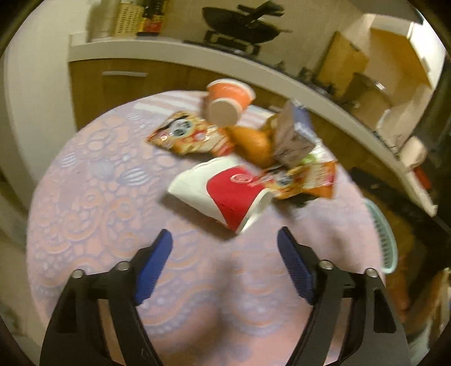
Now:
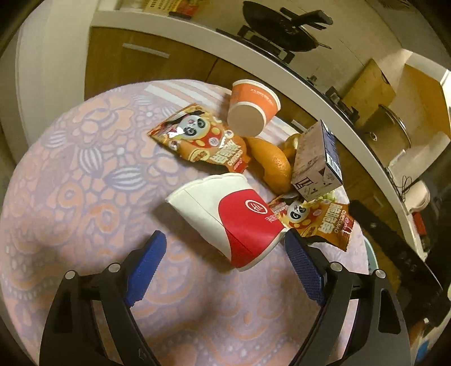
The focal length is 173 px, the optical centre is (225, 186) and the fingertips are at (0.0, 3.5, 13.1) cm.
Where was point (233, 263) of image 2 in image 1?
[229, 226]
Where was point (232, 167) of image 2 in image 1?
[216, 153]
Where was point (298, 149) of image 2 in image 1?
[277, 127]
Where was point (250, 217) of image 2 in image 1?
[236, 188]
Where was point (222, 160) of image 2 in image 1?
[208, 148]
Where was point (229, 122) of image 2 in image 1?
[210, 119]
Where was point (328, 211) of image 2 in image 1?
[311, 171]
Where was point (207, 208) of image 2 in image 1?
[199, 189]
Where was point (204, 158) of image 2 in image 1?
[193, 150]
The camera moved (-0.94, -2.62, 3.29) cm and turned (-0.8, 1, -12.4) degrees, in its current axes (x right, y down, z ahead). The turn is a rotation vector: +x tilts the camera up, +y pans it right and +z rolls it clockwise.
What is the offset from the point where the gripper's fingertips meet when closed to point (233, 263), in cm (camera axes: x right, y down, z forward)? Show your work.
In image 1: (229, 226)
Lens distortion: too large to triangulate
Depth by eye ~ 11.5 cm
Right of the camera ~ 0.6 cm
Down from the camera ~ 5.5 cm
Offset = (right, down, depth) - fingertips = (0.6, 5.5, 11.5) - (0.0, 3.5, 13.1) = (0.6, 2.0, -1.6) cm
Is that point where the fingertips would close? maybe
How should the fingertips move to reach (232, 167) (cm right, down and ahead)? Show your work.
In image 1: (216, 153)
Lens distortion: small
Without the rotation = (216, 153) rotated by (0.8, -1, 12.4) degrees = (221, 149)
Disparity in y = 149 - 167 = -18 px
Pixels from centre = 149 - 186 = -37 px
Depth = (focal length * move down - pixels from centre * move ahead) / disparity = (173 * (-2.62) - (-37) * 3.29) / (-18) = (-453.26 - (-121.73)) / (-18) = -331.53 / (-18) = 18.4 cm
Right of the camera = (x - centre x) * depth / focal length = (232 - 225) * 18.4 / 173 = 0.7 cm
Down from the camera = (y - centre y) * depth / focal length = (167 - 186) * 18.4 / 173 = -2.0 cm
Offset = (right, down, depth) - fingertips = (0.7, -2.0, 18.4) - (0.0, 3.5, 13.1) = (0.7, -5.5, 5.3) cm
Is that point where the fingertips would close? no
